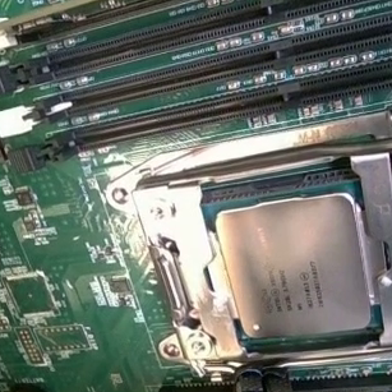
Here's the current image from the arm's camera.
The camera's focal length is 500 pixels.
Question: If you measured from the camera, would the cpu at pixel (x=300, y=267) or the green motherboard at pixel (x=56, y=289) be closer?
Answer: Should be the cpu.

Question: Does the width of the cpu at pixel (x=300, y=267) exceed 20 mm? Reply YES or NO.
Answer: YES

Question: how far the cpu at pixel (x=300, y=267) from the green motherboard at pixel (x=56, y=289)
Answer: I get 8.5 cm.

